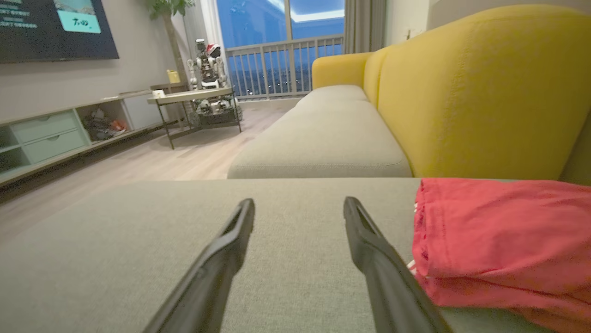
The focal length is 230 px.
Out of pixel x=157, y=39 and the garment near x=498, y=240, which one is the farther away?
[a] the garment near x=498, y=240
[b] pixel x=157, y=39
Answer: b
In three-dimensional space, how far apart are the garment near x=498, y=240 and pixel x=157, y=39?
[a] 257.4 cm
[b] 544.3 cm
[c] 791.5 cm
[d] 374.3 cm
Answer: d
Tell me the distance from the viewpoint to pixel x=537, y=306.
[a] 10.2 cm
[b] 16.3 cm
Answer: b
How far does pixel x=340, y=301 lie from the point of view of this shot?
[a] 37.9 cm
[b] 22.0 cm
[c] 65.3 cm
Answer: b
